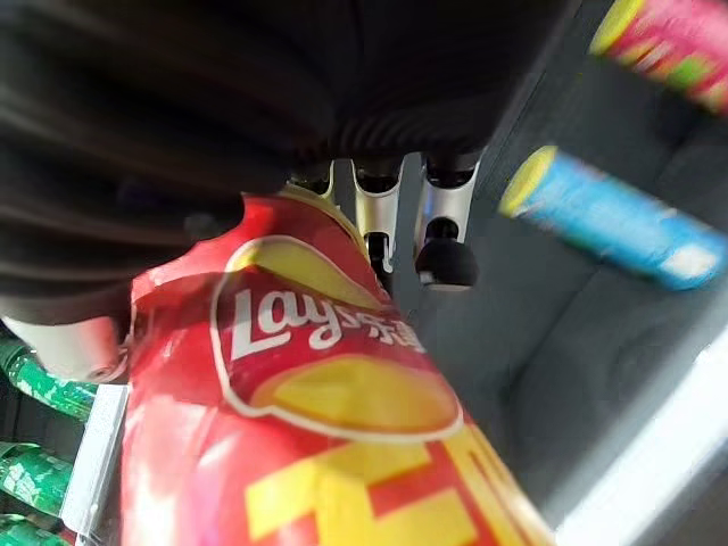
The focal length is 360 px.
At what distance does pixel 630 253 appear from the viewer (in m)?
0.36

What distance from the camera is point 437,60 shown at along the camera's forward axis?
0.06 metres

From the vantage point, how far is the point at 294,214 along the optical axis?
0.10 metres

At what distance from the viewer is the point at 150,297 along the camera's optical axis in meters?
0.09

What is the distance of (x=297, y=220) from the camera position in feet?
0.34

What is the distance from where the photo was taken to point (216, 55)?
0.150ft

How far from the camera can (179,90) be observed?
0.05 metres

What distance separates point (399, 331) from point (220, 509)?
0.05 m

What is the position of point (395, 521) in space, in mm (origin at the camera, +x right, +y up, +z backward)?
(8, -39, -60)

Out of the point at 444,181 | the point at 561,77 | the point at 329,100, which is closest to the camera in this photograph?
the point at 329,100

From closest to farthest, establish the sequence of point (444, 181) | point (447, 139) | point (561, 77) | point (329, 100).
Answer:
point (329, 100), point (447, 139), point (444, 181), point (561, 77)

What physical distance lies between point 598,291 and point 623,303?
0.06 m

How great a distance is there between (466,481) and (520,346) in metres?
0.58

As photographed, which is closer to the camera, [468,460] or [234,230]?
[468,460]

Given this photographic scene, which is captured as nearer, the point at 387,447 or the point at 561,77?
the point at 387,447

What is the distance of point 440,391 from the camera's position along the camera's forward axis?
8.4 cm

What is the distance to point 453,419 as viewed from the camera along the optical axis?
3.15 inches

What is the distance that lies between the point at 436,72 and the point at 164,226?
0.188 feet

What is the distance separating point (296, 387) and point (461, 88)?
0.07 m

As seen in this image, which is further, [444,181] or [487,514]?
[444,181]

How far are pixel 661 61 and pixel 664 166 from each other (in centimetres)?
22.3

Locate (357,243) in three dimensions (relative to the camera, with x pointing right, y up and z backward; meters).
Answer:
(0.004, 0.015, -0.115)

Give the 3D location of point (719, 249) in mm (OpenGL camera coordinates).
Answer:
(368, 41, -345)
